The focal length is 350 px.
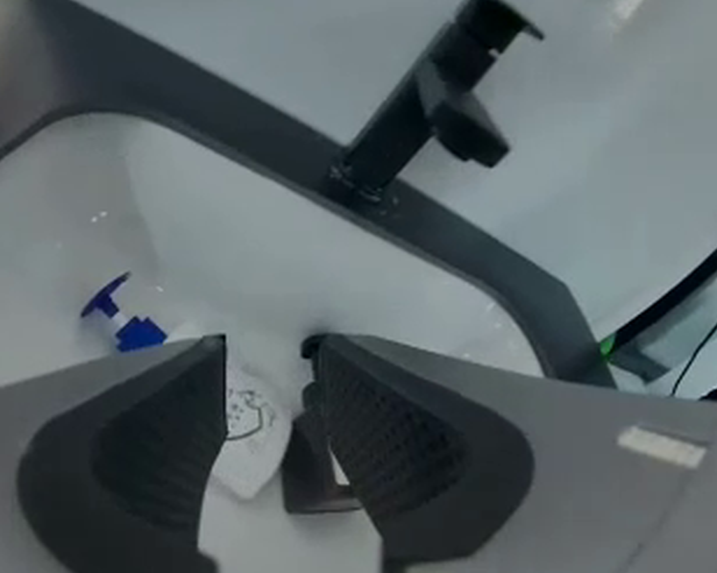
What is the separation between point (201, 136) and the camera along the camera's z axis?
212 mm

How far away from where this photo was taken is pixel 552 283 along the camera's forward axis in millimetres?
493

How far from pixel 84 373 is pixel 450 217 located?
0.37m

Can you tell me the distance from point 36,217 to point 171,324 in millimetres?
143

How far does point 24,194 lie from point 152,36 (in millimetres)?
207

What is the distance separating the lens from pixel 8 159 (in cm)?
10.8

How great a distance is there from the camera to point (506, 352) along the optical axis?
1.179 ft

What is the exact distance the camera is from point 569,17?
0.25 meters

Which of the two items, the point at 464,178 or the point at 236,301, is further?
the point at 464,178

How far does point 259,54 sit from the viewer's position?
252mm

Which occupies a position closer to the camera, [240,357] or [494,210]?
[240,357]

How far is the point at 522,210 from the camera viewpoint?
420 mm

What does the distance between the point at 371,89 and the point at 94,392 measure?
311mm

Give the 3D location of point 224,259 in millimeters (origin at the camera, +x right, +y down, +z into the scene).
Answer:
(-105, -18, 267)

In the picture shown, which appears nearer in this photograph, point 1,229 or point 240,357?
point 1,229

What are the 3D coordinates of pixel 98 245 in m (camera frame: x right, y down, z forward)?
(-0.179, -0.018, 0.205)

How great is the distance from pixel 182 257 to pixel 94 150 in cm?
10.9

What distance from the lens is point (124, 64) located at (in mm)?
188

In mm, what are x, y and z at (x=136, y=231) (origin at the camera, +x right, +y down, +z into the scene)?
(-166, -33, 231)

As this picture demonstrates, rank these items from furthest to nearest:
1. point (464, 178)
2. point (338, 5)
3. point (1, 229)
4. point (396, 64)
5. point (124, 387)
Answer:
point (464, 178)
point (396, 64)
point (338, 5)
point (1, 229)
point (124, 387)

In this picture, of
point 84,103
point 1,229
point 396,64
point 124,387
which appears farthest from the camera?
point 396,64

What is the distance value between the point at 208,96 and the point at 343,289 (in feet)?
0.66

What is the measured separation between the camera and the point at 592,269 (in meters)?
0.53
